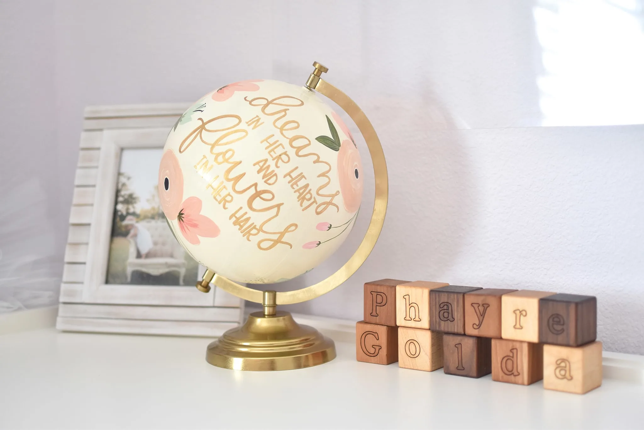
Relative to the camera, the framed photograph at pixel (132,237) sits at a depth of 1000mm.
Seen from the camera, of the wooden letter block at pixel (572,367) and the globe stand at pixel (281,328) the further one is the globe stand.
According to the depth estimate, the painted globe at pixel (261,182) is 763mm from the camera.
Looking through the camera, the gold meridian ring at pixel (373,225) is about 877mm away.
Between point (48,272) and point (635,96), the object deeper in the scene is point (48,272).
